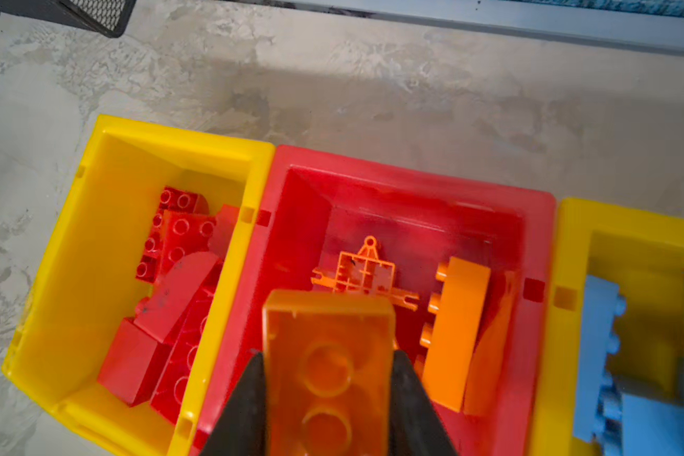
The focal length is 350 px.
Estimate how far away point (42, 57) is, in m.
0.376
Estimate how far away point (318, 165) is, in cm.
16.3
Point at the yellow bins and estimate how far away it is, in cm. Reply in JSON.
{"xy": [133, 144], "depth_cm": 22.0}
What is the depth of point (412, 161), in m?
0.231
